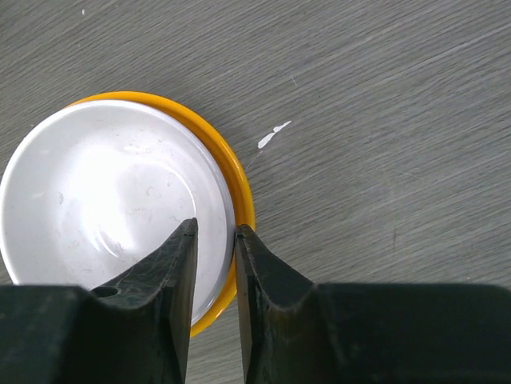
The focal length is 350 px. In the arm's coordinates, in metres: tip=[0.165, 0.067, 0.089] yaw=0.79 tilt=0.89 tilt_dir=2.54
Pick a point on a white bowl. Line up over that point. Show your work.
White bowl: pixel (113, 175)
Where the gripper would land: (216, 231)
Error right in the image ≈ -0.058 m
Error up in the image ≈ 0.024 m
Image right, in the arm's axes = (cos(yaw), sin(yaw)) = (cos(0.79), sin(0.79)) = (0.704, 0.710)
Image up, in the arm's axes = (-sin(yaw), cos(yaw)) = (-0.710, 0.704)
Move = error right × image right + error up × image up = -0.058 × (0.704, 0.710) + 0.024 × (-0.710, 0.704) = (-0.058, -0.024) m
Goal = tip + move = (0.165, 0.067) + (-0.058, -0.024) = (0.107, 0.043) m
Distance to move = √((-0.058)² + (-0.024)²) = 0.063 m
Lined up before moving (within 0.02 m)? 0.063 ≥ 0.02, so no
